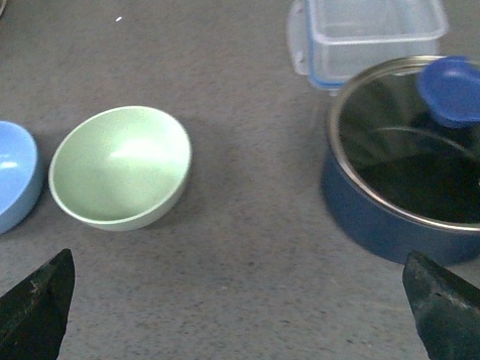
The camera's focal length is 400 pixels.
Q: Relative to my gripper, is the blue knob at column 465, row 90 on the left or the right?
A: I'm going with right.
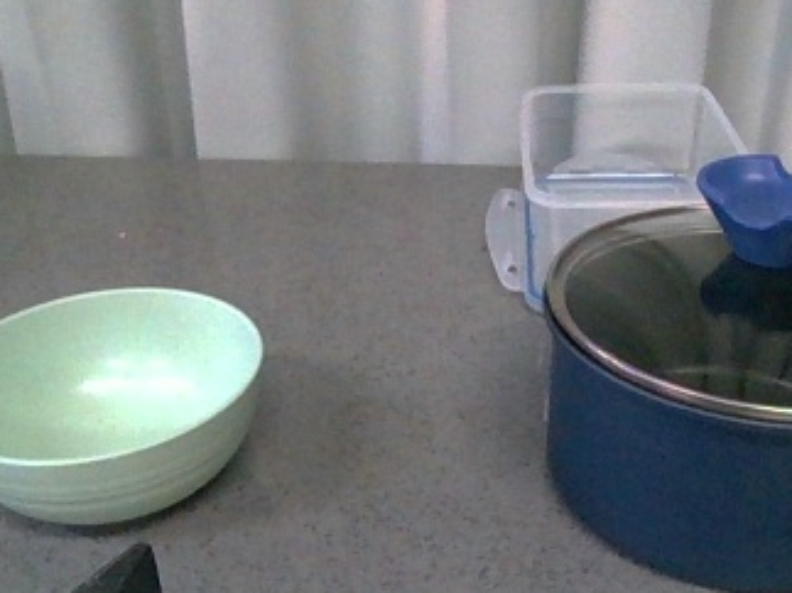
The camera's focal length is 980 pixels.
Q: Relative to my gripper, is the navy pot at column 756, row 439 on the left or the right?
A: I'm going with right.
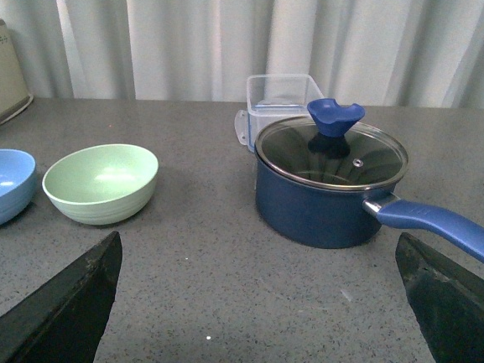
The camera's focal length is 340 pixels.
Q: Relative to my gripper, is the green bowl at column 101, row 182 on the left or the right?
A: I'm going with left.
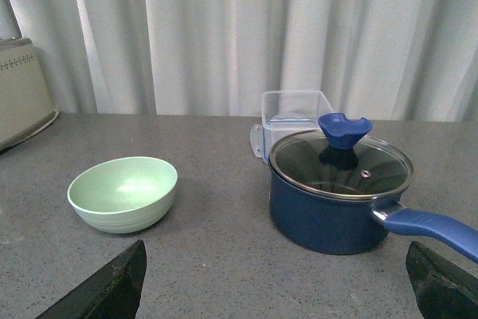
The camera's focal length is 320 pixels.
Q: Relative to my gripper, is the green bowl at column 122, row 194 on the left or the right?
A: I'm going with left.
